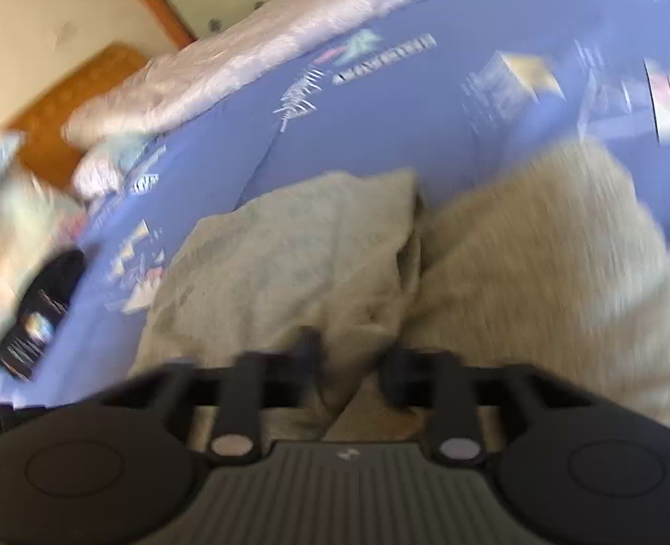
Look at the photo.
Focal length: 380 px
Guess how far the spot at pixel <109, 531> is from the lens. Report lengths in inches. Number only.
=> 1.4
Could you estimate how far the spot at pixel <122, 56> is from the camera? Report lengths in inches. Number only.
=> 60.5
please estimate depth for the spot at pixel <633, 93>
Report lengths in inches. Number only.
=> 8.7
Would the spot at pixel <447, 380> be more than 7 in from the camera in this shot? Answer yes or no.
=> no
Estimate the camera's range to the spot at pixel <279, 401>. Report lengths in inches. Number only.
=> 3.8
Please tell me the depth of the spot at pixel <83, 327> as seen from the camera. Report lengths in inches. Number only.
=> 20.9
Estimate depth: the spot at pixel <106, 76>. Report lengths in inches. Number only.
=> 56.3
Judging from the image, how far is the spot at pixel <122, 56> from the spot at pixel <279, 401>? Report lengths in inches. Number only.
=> 84.1
